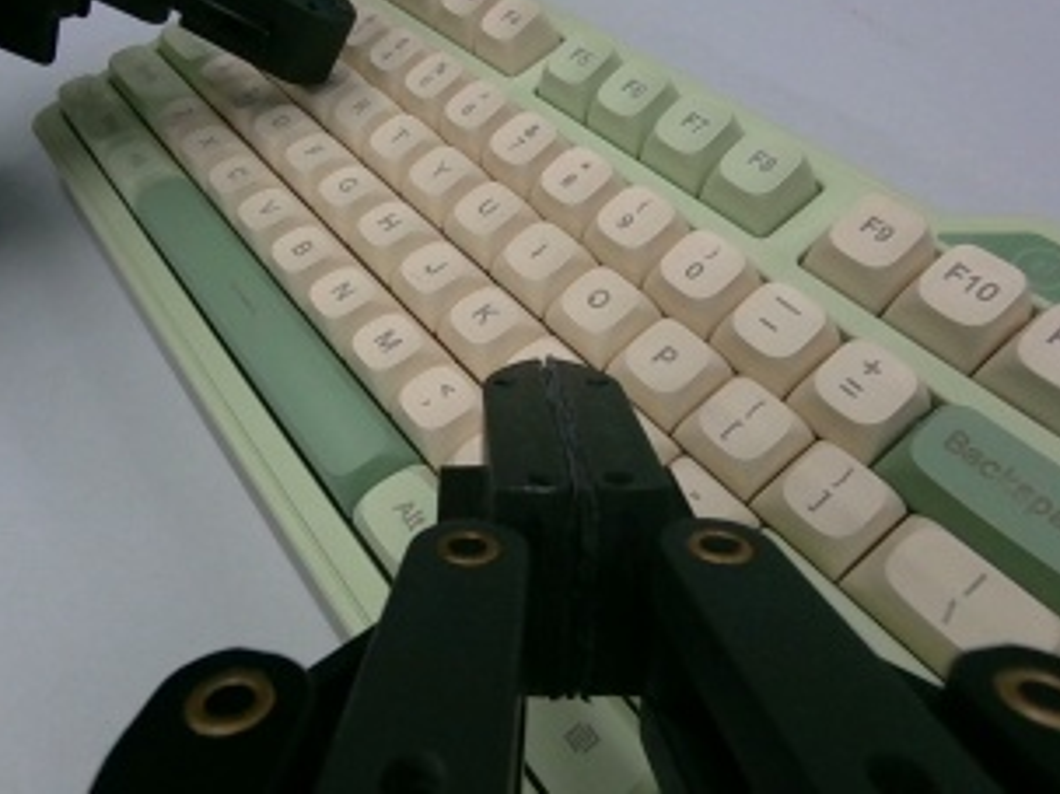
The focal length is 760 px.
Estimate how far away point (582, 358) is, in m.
0.15
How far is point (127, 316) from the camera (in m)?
0.22
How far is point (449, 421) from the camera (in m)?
0.14
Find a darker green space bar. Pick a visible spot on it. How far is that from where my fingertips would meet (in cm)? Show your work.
Where the fingertips would meet: at (537, 418), depth: about 11.2 cm
Darker green space bar: at (351, 445), depth: about 14.6 cm
Ahead = object depth - fingertip depth = 14.6 - 11.2 = 3.4 cm
Right of the fingertips: about -3.3 cm
Down from the fingertips: about 0.7 cm
Straight-line distance = sqrt(ahead^2 + right^2 + down^2) = sqrt(3.4^2 + (-3.3)^2 + 0.7^2) = 4.8 cm
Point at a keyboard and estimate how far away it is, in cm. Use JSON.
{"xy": [918, 383], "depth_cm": 12.6}
